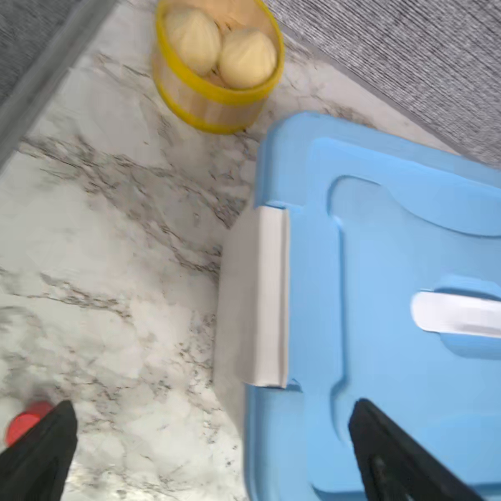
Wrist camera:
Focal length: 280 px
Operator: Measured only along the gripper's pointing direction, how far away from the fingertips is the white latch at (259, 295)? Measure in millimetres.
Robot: 67
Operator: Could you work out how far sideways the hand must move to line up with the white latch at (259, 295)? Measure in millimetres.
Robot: 28 right
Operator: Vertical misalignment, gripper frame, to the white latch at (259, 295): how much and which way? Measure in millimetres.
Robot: 1 up
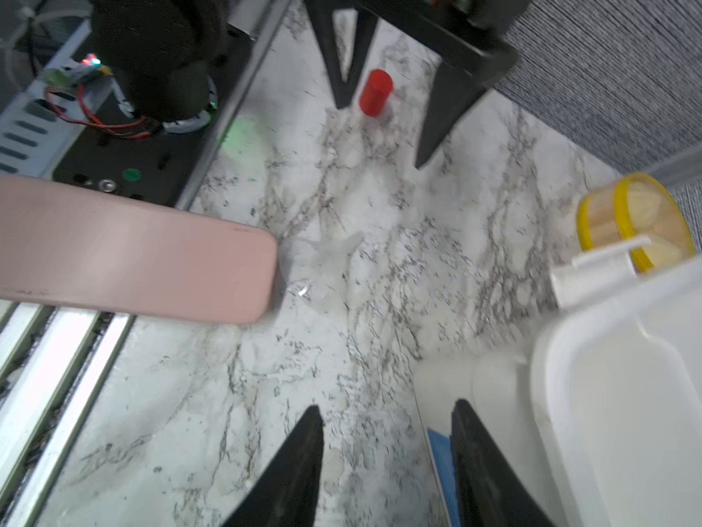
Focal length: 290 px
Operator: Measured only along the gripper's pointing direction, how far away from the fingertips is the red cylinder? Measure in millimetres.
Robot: 290
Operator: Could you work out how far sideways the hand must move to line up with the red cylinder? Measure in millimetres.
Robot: 5 left
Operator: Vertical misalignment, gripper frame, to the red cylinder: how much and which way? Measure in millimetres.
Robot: 89 up
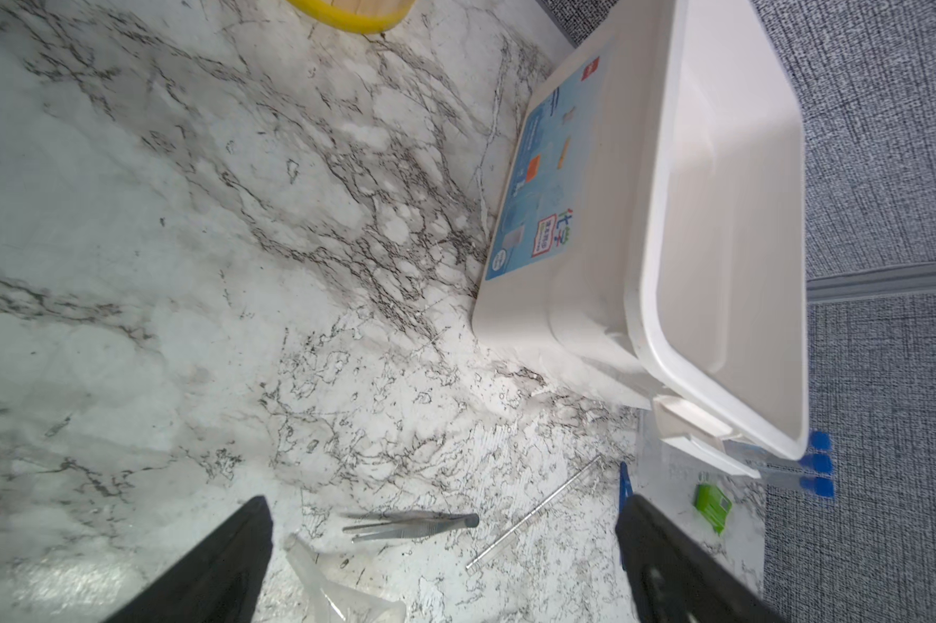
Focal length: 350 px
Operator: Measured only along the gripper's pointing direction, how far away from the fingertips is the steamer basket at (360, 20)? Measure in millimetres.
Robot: 283
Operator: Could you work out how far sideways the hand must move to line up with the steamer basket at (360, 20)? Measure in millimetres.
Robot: 60 left
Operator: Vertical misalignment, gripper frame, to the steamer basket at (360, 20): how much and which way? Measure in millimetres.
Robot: 156 up
